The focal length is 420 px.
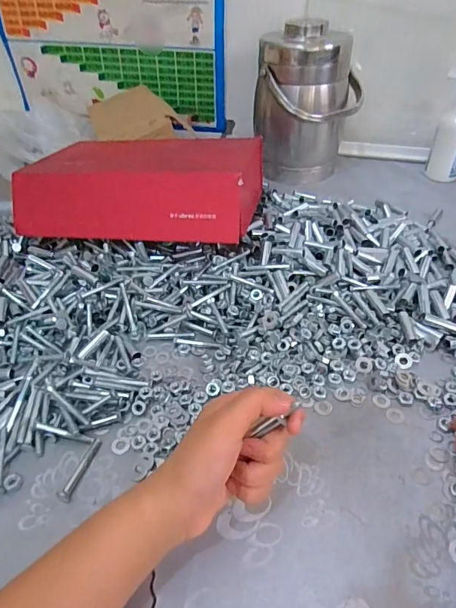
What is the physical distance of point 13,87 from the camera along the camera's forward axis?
1014 mm

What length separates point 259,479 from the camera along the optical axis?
282 millimetres

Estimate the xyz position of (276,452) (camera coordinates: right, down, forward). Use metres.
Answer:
(0.032, 0.099, 0.280)

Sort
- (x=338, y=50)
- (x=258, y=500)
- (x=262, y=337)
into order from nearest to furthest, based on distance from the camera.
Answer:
(x=258, y=500), (x=262, y=337), (x=338, y=50)

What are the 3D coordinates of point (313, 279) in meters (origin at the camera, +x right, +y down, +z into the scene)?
(0.100, -0.029, 0.491)

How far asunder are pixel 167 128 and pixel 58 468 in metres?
0.58

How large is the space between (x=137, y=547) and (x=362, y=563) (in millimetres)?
160

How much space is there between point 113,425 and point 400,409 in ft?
0.87

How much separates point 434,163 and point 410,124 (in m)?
0.15

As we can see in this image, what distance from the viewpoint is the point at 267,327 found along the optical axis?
45.1cm

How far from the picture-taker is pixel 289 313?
455 mm

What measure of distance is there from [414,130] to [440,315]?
1.777 ft

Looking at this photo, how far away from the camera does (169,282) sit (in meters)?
0.52

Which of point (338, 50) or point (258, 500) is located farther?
point (338, 50)

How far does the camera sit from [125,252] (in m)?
0.54

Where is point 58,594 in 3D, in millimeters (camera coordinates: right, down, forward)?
(-94, 161, 233)

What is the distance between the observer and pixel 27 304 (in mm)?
493

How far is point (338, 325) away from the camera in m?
0.46

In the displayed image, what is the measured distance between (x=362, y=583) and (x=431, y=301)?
0.30 metres

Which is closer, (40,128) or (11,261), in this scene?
(11,261)

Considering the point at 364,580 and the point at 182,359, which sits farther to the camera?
the point at 182,359

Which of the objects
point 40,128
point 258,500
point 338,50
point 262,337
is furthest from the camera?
point 40,128

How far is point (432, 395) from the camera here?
0.40 metres
